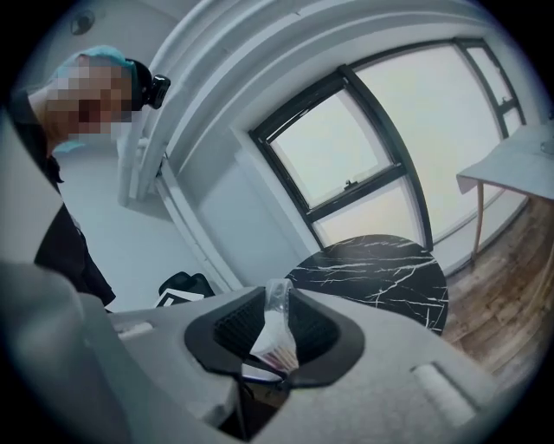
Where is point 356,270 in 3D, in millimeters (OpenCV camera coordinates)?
(343, 216, 507)

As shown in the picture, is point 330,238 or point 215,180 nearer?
point 215,180

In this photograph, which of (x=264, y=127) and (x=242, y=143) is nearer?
(x=242, y=143)

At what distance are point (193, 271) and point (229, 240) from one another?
601mm

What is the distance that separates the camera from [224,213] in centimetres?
102.0

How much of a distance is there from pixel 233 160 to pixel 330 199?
80.7 centimetres

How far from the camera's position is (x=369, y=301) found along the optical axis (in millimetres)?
345

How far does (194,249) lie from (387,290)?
4.162 ft

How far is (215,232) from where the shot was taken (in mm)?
1134

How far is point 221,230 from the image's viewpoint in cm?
109.4

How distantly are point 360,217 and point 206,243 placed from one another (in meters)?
1.277

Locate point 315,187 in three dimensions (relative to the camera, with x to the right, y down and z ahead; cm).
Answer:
(31.4, -28.9, 106.4)

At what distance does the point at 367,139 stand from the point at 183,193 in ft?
5.590

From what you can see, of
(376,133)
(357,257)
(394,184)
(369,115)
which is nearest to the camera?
(357,257)

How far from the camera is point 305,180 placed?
3.502ft

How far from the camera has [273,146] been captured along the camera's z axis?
1034mm

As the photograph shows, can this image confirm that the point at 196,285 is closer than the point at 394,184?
No

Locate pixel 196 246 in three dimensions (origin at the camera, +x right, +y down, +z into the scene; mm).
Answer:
(-690, 208, 983)

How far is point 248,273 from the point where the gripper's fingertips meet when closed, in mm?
1168

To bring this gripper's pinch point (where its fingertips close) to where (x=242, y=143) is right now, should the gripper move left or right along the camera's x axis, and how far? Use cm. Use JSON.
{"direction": "left", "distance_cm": 23.7}

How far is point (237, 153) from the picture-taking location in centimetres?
80.5

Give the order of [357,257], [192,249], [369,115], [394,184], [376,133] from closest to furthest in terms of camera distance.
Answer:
[357,257], [369,115], [376,133], [394,184], [192,249]

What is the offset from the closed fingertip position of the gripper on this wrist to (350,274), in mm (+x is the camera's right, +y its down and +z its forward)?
(323, 179, 406)

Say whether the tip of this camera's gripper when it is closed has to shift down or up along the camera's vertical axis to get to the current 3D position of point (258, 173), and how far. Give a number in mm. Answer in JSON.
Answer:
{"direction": "up", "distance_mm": 367}

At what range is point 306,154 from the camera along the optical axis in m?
0.986

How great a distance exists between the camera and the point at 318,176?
3.348 ft

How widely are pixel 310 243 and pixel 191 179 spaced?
3.835 feet
